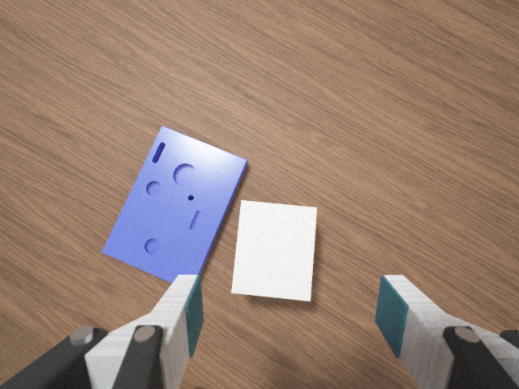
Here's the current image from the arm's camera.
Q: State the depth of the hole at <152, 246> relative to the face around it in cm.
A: About 0.5 cm
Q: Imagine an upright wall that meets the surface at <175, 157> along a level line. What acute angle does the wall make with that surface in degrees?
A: About 90°
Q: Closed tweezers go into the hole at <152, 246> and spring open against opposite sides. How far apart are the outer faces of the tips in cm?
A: About 1.5 cm
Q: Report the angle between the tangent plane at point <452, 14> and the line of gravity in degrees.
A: About 90°
